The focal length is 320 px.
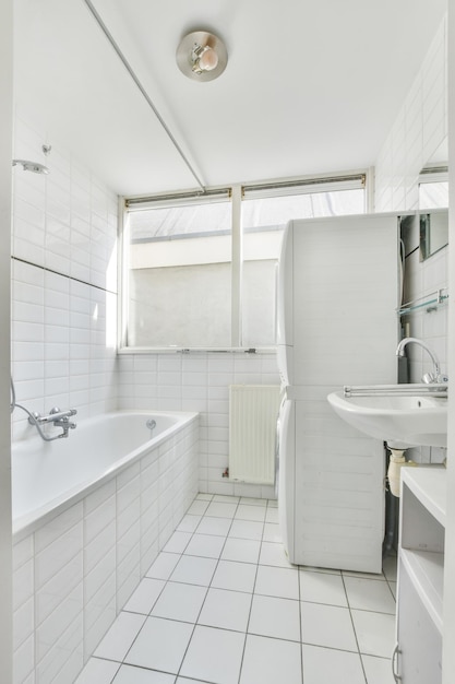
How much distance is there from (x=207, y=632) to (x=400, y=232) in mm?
1945

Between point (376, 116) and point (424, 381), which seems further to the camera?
point (376, 116)

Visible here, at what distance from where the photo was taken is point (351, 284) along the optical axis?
156cm

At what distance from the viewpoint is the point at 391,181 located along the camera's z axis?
1.91m

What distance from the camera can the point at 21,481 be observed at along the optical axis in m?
1.69

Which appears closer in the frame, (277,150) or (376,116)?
(376,116)

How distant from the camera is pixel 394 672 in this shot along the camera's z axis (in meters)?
0.97

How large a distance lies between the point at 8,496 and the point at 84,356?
6.35 ft

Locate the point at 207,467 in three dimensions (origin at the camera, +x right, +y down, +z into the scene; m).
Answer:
(-0.15, 0.97, 2.49)

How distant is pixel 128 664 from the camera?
1.11 meters

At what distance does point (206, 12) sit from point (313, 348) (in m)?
1.46

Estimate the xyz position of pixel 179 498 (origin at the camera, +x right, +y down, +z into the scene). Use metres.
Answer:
(-0.31, 1.00, 2.06)

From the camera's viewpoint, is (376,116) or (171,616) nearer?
(171,616)

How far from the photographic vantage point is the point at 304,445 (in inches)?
63.3

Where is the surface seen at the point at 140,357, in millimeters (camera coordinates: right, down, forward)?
(-720, 130, 2646)

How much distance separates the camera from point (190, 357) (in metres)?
2.53

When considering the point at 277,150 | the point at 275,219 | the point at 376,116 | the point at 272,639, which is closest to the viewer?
the point at 272,639

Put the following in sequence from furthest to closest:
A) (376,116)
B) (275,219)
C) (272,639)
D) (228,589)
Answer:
(275,219) → (376,116) → (228,589) → (272,639)

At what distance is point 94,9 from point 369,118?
144 centimetres

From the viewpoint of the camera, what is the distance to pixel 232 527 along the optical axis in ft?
6.55

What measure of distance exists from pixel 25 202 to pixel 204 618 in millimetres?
2202

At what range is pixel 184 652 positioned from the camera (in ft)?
3.81

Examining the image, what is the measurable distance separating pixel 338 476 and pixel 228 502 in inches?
41.9
